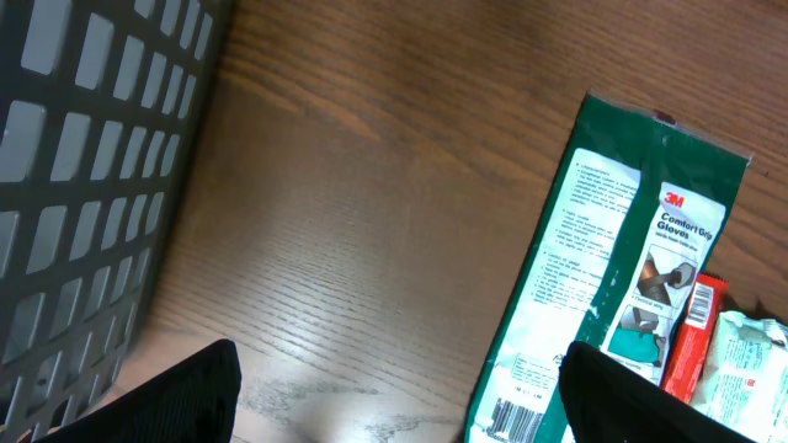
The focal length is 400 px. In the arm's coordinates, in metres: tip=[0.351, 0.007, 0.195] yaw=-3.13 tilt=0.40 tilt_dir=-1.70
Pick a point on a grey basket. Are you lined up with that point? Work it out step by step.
Grey basket: pixel (107, 60)
Where the gripper would land: (378, 249)
Gap right in the image ≈ -0.107 m
Gap up in the image ≈ 0.090 m
Image right, in the arm's axes = (cos(yaw), sin(yaw)) = (cos(-3.13), sin(-3.13)) = (-1.000, -0.012)
Image up, in the arm's axes = (-sin(yaw), cos(yaw)) = (0.012, -1.000)
Move = gap right × image right + gap up × image up = -0.107 × (-1.000, -0.012) + 0.090 × (0.012, -1.000) = (0.108, -0.089) m
Goal = tip + move = (0.351, 0.007) + (0.108, -0.089) = (0.459, -0.082) m
Distance to move = √(0.108² + (-0.089)²) = 0.140 m
Lined up (within 0.02 m)? 0.140 ≥ 0.02, so no
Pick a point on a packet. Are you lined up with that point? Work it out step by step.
Packet: pixel (635, 211)
Where the gripper would land: (378, 249)
Gap right in the image ≈ 0.186 m
Gap up in the image ≈ 0.032 m
Image right, in the arm's axes = (cos(yaw), sin(yaw)) = (cos(-3.13), sin(-3.13)) = (-1.000, -0.012)
Image up, in the arm's axes = (-sin(yaw), cos(yaw)) = (0.012, -1.000)
Move = gap right × image right + gap up × image up = 0.186 × (-1.000, -0.012) + 0.032 × (0.012, -1.000) = (-0.186, -0.034) m
Goal = tip + move = (0.351, 0.007) + (-0.186, -0.034) = (0.165, -0.027) m
Distance to move = √((-0.186)² + (-0.034)²) = 0.189 m
Lined up (within 0.02 m)? 0.189 ≥ 0.02, so no
